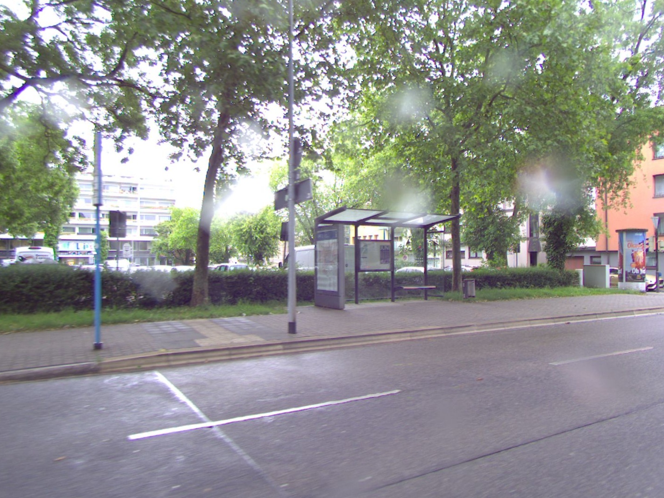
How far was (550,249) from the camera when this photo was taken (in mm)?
23945

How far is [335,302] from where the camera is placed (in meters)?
13.1

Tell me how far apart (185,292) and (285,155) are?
21.0 feet

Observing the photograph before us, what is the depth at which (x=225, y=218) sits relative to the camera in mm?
65936

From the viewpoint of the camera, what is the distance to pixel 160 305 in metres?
12.4

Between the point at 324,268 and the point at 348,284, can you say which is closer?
the point at 324,268

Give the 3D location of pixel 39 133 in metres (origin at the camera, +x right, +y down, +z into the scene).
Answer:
(-15.17, -5.72, 23.44)

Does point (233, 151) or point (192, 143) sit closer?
point (192, 143)

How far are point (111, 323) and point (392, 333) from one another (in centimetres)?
587

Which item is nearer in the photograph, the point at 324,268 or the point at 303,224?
the point at 324,268

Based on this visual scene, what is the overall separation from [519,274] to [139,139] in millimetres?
19263

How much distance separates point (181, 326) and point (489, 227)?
881 inches

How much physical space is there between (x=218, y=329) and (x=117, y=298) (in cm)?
537

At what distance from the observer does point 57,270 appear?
11976 millimetres

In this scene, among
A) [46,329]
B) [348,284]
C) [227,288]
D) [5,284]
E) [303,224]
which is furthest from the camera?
[303,224]

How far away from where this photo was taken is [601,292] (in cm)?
1859

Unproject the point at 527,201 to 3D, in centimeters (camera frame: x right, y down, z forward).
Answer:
(1196, -281, 2855)

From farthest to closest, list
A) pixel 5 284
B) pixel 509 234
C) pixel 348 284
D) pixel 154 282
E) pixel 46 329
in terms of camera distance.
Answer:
pixel 509 234 > pixel 348 284 > pixel 154 282 > pixel 5 284 > pixel 46 329

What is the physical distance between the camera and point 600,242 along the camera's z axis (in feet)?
125

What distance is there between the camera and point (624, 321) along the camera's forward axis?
12.0 m

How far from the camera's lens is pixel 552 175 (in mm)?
22593

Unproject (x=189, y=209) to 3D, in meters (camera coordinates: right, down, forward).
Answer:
(-23.36, -6.20, 74.55)

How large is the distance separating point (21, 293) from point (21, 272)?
508 mm
